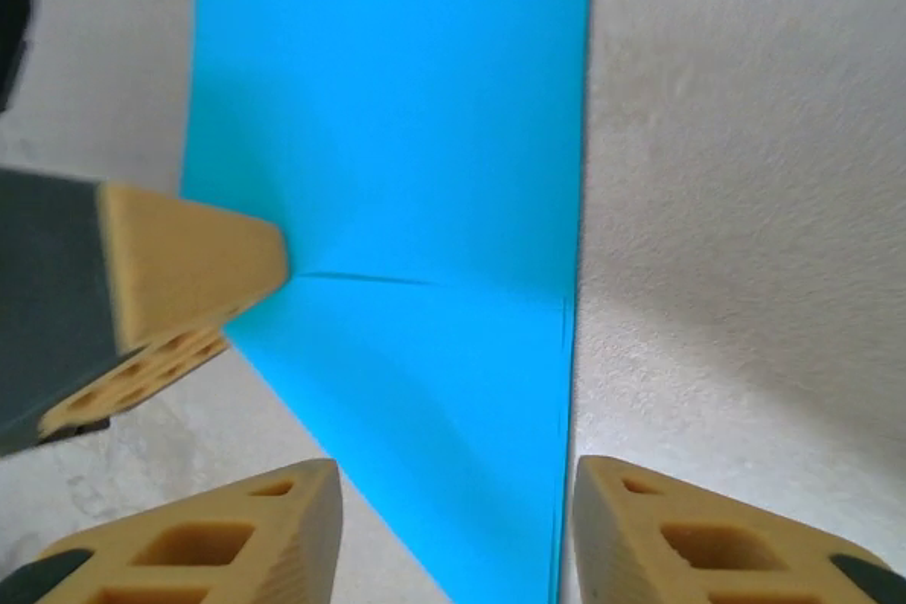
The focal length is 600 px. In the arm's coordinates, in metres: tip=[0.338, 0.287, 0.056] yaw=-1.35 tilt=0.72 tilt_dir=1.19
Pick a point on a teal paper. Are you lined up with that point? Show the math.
Teal paper: at (389, 82)
Going straight down, the gripper lands at: (583, 409)
Error right in the image ≈ -0.049 m
Error up in the image ≈ 0.075 m
Image right, in the arm's axes = (cos(yaw), sin(yaw)) = (cos(-1.35), sin(-1.35)) = (0.219, -0.976)
Image up, in the arm's axes = (-sin(yaw), cos(yaw)) = (0.976, 0.219)
Move = error right · image right + error up · image up = -0.049 · (0.219, -0.976) + 0.075 · (0.976, 0.219) = (0.062, 0.064) m
Target = tip + move = (0.338, 0.287) + (0.062, 0.064) = (0.400, 0.351) m
Length of the move = √(0.062² + 0.064²) = 0.089 m
Lined up (within 0.02 m)? 0.089 ≥ 0.02, so no
